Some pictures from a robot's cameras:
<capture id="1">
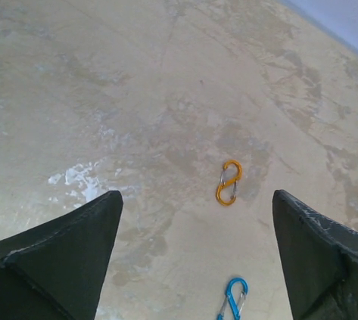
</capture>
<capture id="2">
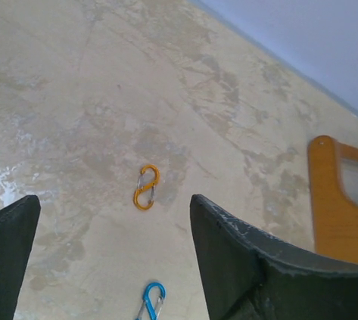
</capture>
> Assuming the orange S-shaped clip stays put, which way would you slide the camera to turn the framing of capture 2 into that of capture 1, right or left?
left
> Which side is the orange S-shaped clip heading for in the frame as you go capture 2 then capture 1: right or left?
right
